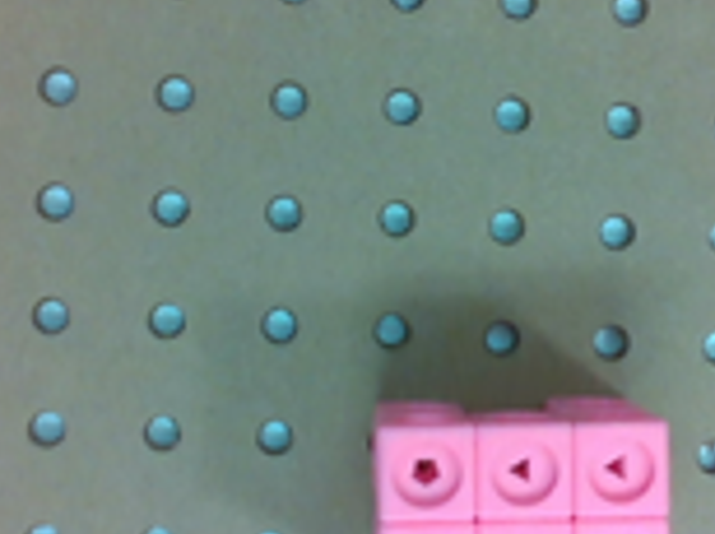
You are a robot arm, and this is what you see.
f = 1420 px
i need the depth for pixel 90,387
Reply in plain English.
It's about 12.7 in away.
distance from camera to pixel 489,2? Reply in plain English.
About 12.6 in from the camera.
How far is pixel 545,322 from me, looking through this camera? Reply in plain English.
Somewhere near 12.7 in.
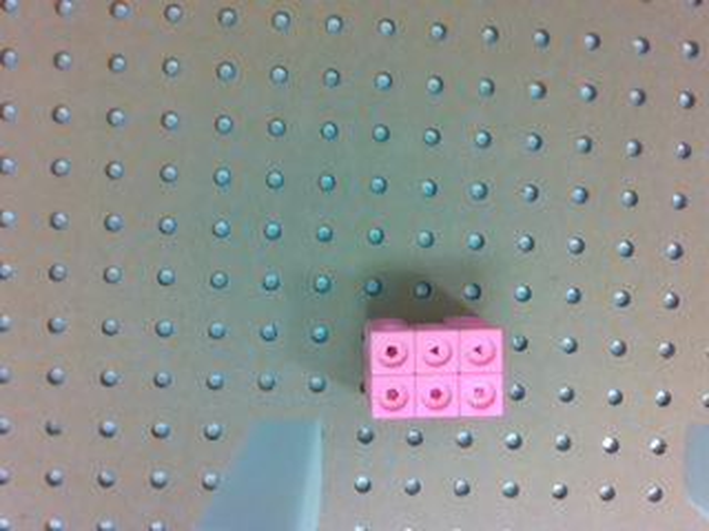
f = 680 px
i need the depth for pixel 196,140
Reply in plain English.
It's about 12.9 in away.
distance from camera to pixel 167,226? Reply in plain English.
About 13.0 in from the camera.
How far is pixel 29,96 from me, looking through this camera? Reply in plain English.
Somewhere near 12.7 in.
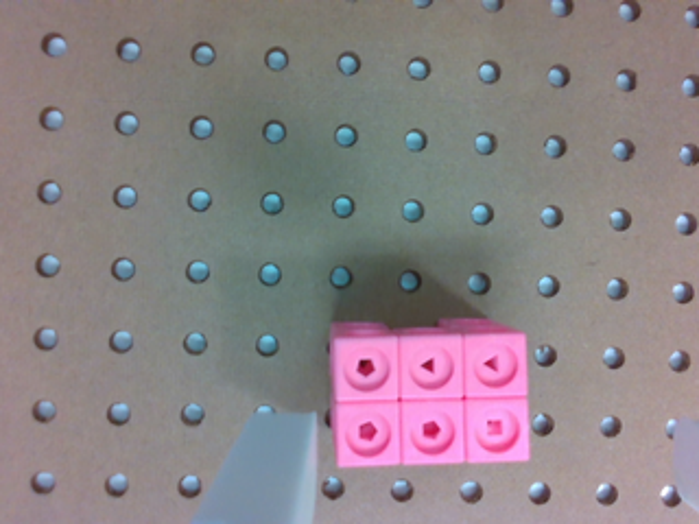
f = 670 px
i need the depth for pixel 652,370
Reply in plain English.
It's about 9.8 in away.
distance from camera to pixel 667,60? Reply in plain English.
About 9.7 in from the camera.
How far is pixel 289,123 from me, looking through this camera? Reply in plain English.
Somewhere near 9.3 in.
